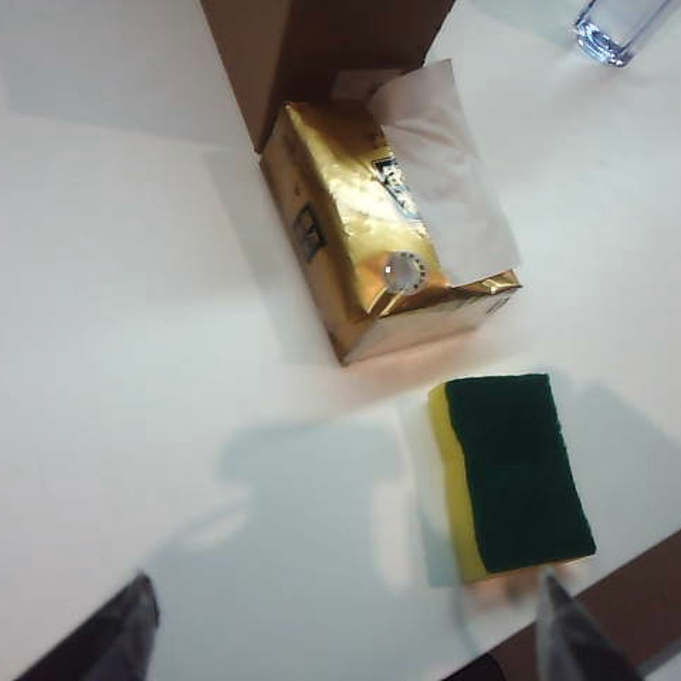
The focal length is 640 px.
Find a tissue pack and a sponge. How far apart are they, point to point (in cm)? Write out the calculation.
Tissue pack: at (385, 297), depth ≈ 32.1 cm
Sponge: at (517, 517), depth ≈ 33.4 cm
Difference across the image ≈ 13.2 cm
Depth difference = 33.4 − 32.1 = 1.3 cm
Distance = √(difference across the image² + depth difference²) = √(13.2² + 1.3²) = 13.3 cm
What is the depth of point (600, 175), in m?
0.511
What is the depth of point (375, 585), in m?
0.321
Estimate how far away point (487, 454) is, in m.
0.342
